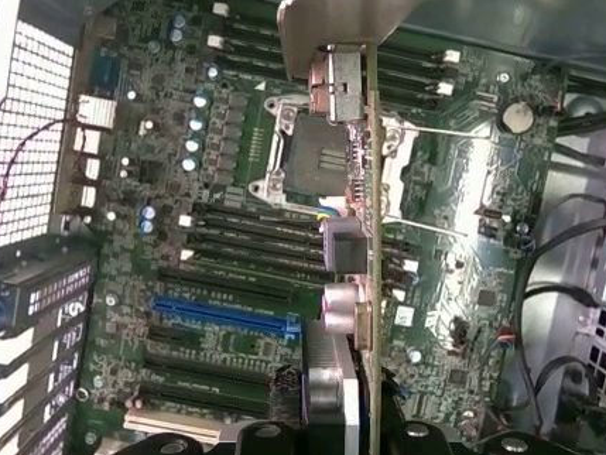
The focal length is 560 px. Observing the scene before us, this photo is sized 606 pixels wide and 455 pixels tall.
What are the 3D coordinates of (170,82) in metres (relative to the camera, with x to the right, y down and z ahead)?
(-0.086, -0.094, 0.360)

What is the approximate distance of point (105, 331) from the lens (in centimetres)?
38.0

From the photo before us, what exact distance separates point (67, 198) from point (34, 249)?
43 mm

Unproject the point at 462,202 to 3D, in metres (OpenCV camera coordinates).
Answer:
(0.106, -0.016, 0.368)

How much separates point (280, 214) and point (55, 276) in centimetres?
14.1

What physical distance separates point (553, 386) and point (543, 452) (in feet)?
1.043

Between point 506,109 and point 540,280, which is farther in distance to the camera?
point 540,280

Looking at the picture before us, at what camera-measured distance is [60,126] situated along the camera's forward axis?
1.056 ft

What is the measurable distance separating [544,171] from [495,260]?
67 millimetres

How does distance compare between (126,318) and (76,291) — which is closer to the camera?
(76,291)

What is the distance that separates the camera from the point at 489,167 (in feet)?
1.198

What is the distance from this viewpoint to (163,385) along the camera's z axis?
0.382m

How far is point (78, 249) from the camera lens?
0.357 m

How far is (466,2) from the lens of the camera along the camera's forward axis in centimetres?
28.1

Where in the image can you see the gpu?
(375, 300)

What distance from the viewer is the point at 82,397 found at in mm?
384

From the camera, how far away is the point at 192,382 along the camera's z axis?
0.382 m
